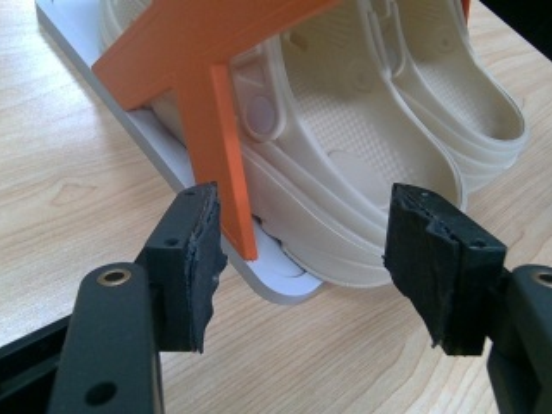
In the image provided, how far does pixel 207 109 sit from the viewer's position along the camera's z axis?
0.485 feet

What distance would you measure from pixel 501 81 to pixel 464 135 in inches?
10.48

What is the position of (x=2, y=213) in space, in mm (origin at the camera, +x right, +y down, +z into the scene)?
(-124, 3, 166)

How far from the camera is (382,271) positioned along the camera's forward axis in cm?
17.2

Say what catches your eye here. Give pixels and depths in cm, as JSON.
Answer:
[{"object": "clogs", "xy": [351, 147], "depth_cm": 20.3}]

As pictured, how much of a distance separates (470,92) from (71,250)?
0.863 feet

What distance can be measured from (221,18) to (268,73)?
37 mm

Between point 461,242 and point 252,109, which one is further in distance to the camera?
point 252,109

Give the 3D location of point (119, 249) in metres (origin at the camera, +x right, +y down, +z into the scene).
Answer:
(-0.074, 0.020, 0.175)

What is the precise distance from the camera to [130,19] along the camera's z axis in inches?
7.74

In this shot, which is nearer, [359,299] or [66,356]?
[66,356]

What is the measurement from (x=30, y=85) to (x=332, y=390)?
0.229 metres

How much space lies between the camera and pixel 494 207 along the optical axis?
0.950 ft

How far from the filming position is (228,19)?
120 millimetres

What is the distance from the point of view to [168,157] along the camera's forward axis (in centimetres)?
19.8

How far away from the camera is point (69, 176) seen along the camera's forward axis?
186 mm

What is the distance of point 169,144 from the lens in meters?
0.204

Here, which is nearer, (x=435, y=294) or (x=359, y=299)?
(x=435, y=294)
